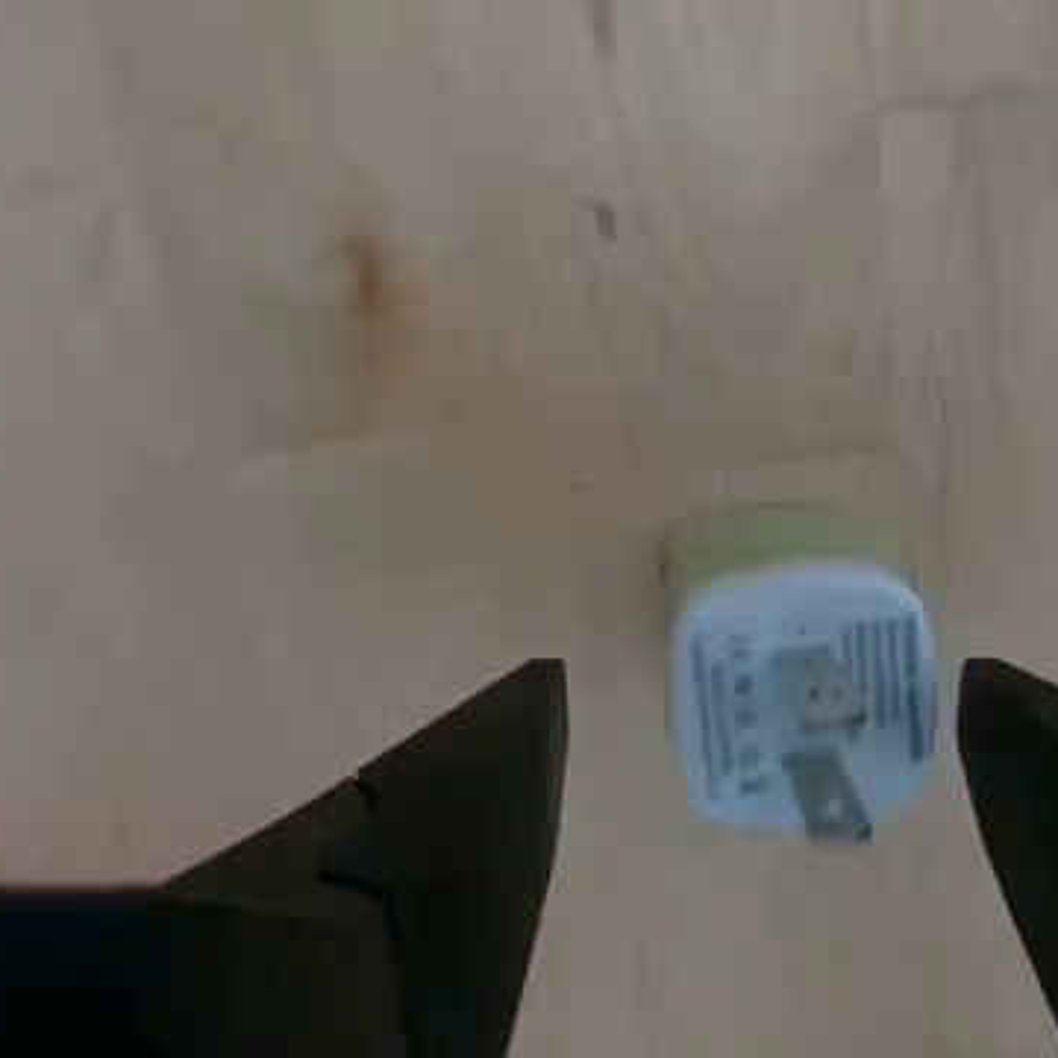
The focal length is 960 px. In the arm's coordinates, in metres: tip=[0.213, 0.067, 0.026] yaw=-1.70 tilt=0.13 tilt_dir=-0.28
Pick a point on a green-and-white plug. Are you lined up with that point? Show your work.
Green-and-white plug: at (803, 674)
Spot straight below the gripper: (761, 698)
Gap right in the image: about 0.005 m
Gap up in the image: about 0.004 m
Image right, in the arm's axes = (cos(yaw), sin(yaw)) = (cos(-1.70), sin(-1.70)) = (-0.129, -0.992)
Image up, in the arm's axes = (-sin(yaw), cos(yaw)) = (0.992, -0.129)
Move = gap right * image right + gap up * image up = 0.005 * (-0.129, -0.992) + 0.004 * (0.992, -0.129) = (0.003, -0.005) m
New position = tip + move = (0.213, 0.067) + (0.003, -0.005) = (0.216, 0.062) m
Length of the move = sqrt(0.003^2 + (-0.005)^2) = 0.006 m
Lined up (within 0.02 m)? 0.006 < 0.02, so yes
